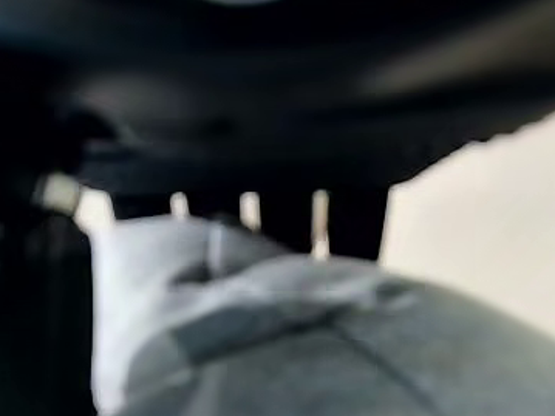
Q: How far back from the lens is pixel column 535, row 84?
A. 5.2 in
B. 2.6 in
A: B
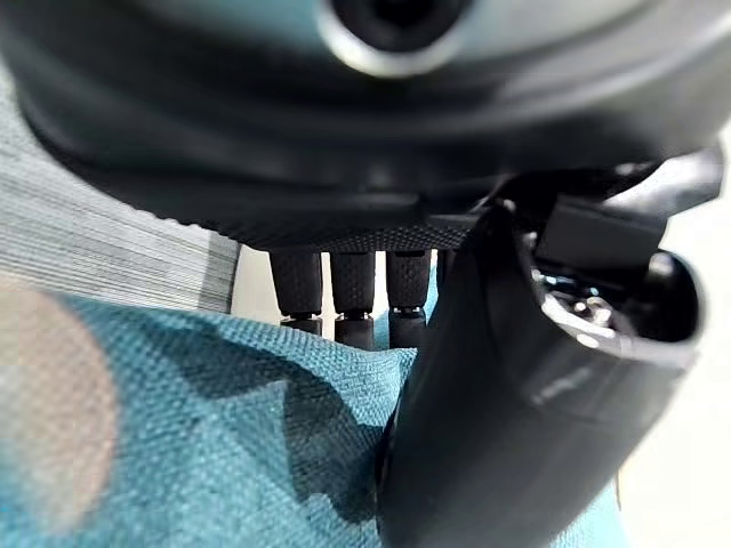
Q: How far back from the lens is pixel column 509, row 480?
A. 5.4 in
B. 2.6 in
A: B
